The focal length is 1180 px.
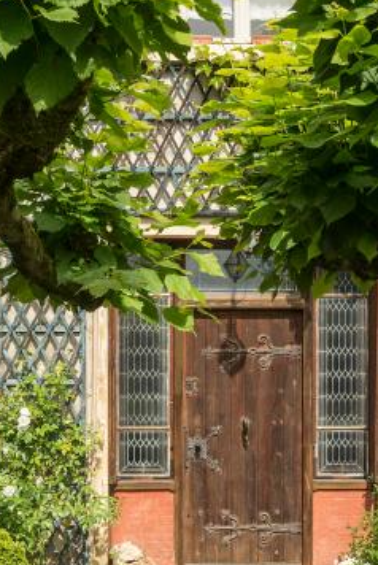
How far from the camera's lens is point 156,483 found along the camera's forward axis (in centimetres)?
902

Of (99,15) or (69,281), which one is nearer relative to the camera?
(99,15)

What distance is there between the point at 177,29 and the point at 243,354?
6.34m

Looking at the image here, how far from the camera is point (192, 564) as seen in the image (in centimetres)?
905

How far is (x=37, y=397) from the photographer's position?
28.2 feet

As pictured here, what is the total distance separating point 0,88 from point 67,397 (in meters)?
6.11

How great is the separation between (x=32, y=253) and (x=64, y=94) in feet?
4.22

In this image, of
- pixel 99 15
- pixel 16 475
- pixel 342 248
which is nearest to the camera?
pixel 99 15

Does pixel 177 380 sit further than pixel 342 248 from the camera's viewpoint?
Yes

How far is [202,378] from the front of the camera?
361 inches

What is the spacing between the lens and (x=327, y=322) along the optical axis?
358 inches

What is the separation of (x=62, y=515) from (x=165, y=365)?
1471 mm

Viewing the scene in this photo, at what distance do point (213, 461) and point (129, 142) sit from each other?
18.2 ft

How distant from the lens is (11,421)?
8.58 m

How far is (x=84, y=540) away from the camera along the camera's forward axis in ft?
28.0

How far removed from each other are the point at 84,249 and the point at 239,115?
3.16 ft

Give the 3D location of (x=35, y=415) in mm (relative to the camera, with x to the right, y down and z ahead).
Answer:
(-1116, 964, 8586)

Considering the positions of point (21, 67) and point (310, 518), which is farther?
point (310, 518)

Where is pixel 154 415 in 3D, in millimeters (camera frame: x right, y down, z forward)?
(-264, 1023, 9098)

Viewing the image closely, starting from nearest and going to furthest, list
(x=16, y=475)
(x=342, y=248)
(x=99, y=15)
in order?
(x=99, y=15) → (x=342, y=248) → (x=16, y=475)

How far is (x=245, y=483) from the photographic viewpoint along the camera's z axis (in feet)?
29.9

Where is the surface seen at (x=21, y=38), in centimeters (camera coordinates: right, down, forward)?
(-35, -51, 257)

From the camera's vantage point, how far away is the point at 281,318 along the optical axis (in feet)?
30.2
